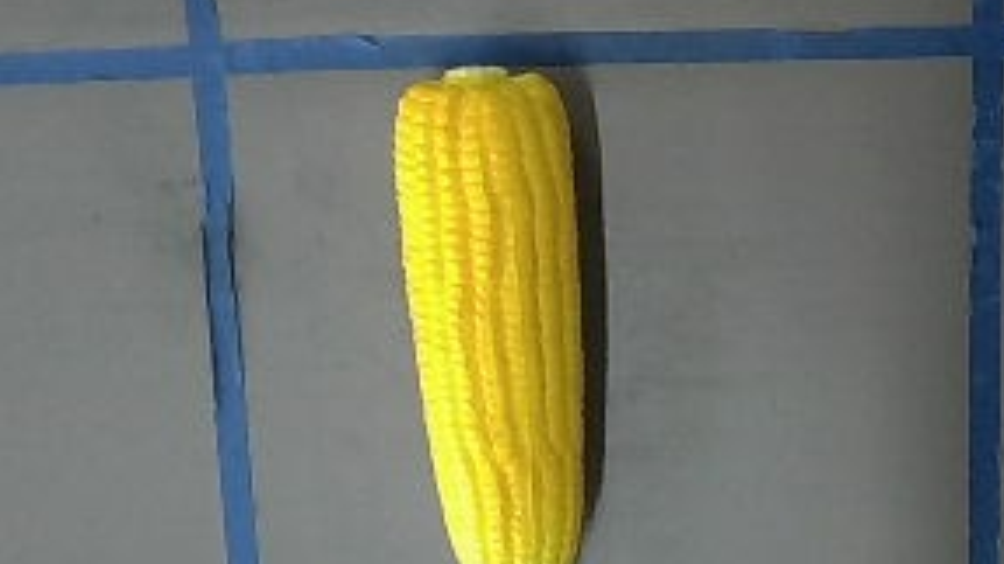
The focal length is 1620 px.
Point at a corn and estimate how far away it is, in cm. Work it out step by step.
Position in the image: (484, 152)
Edge pixels: (422, 372), (583, 359)
Apparent size = √((583 - 422)² + (372 - 359)²) = 162 px
Actual size ≈ 4.7 cm
Depth = focal length × actual size / apparent size = 1620 × 4.7 / 162 = 47.0 cm
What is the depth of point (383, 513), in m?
0.52
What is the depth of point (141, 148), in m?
0.50
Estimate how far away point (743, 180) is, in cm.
50.0
